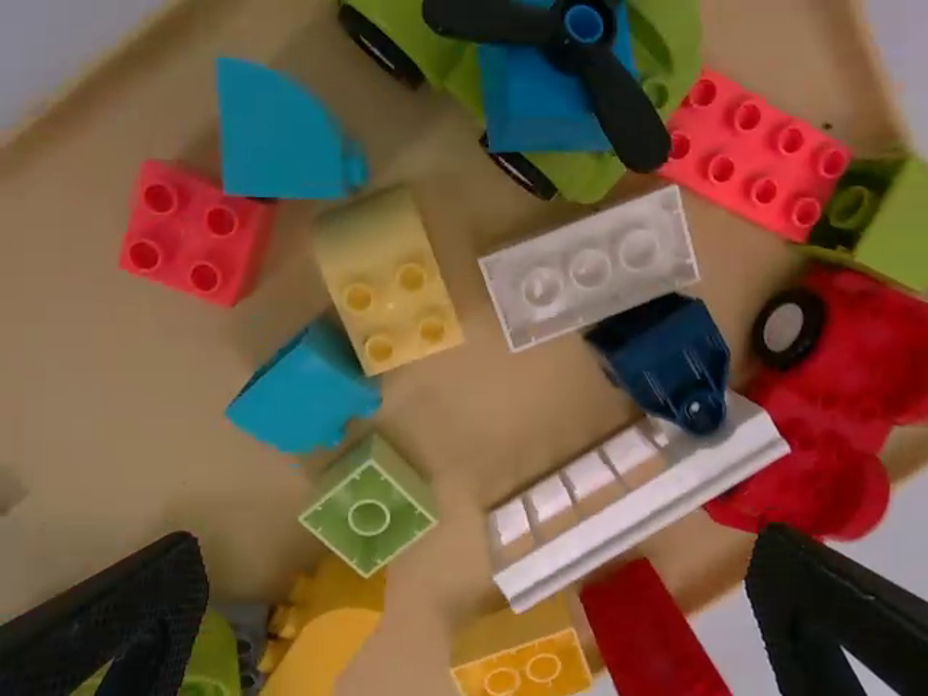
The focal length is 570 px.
Can you tell me if the pale yellow block at (387,276) is narrow enough for a gripper that opens to 5 cm?
Answer:
yes
To head to the light green block at (370,506), should the pale yellow block at (387,276) move down or up in the image?
Answer:
down
